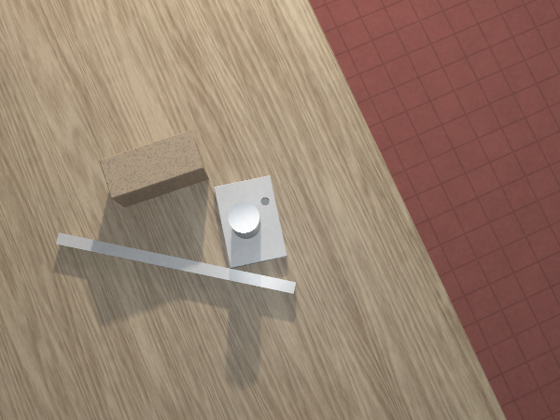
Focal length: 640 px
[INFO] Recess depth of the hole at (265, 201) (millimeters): 8 mm
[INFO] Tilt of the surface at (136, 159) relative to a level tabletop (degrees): 0°
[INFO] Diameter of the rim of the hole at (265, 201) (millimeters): 9 mm
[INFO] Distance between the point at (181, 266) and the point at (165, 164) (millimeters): 105 mm
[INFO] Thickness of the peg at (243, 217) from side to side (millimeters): 30 mm
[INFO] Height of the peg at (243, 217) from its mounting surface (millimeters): 54 mm
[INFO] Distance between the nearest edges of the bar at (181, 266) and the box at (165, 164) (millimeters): 40 mm
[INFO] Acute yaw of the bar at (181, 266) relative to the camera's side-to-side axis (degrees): 12°
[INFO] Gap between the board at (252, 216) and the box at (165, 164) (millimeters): 11 mm
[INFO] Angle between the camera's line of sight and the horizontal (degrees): 81°
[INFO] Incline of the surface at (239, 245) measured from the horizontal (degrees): 0°
